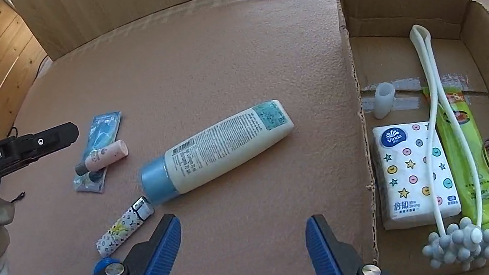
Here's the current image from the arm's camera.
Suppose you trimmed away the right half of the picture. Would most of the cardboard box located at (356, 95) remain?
no

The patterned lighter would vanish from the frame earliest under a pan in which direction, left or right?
right

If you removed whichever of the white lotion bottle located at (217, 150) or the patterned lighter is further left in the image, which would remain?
the white lotion bottle

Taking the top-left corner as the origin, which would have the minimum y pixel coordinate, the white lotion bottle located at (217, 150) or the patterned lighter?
the white lotion bottle

